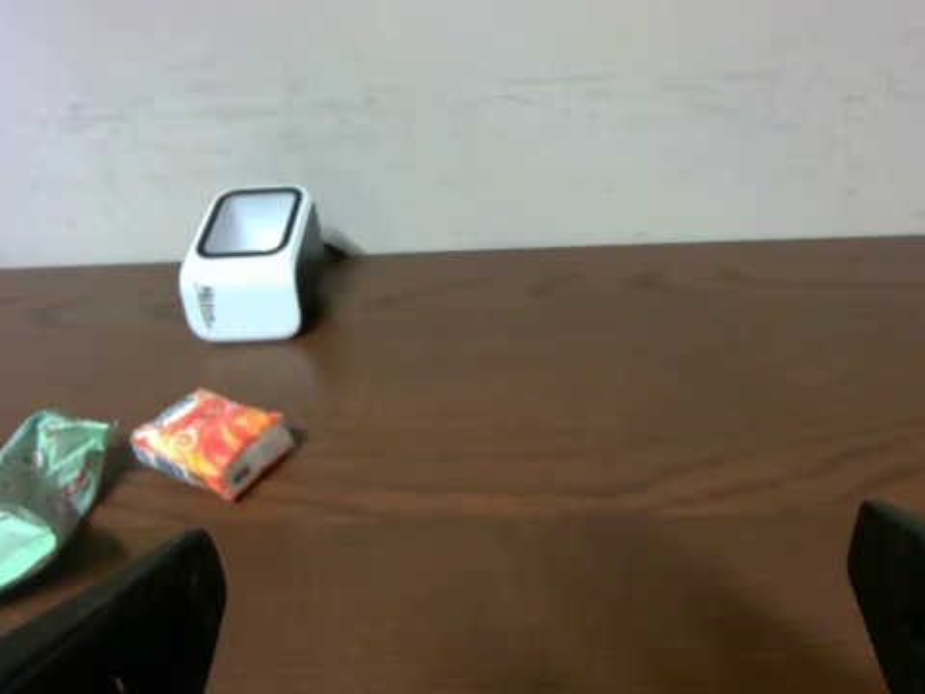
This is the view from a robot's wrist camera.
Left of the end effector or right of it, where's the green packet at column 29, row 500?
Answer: left
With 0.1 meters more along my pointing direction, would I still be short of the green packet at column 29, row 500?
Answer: yes
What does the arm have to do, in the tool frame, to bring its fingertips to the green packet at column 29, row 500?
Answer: 0.233 meters to the left, 0.119 meters down, 0.164 meters forward
